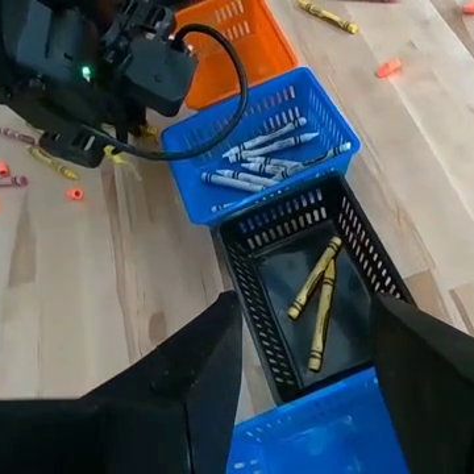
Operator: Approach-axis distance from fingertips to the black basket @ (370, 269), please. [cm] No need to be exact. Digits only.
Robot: 21
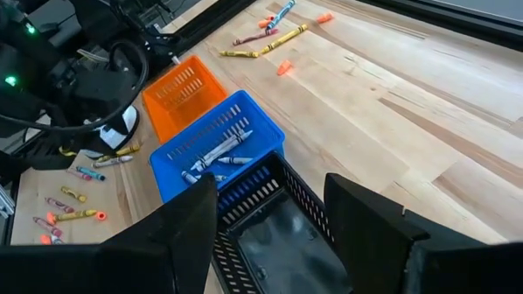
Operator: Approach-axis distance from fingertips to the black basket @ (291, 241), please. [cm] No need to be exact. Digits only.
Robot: 14
